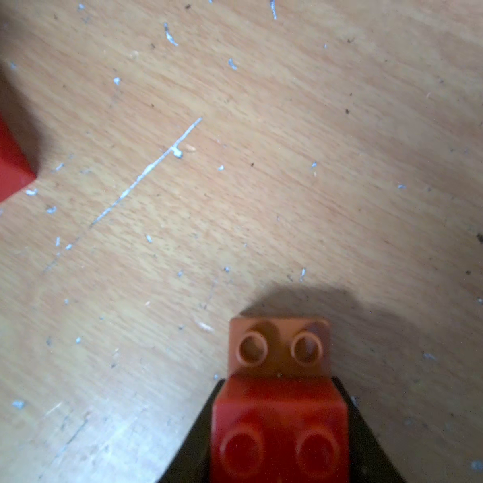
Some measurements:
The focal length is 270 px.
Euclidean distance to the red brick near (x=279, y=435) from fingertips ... 1.2 inches
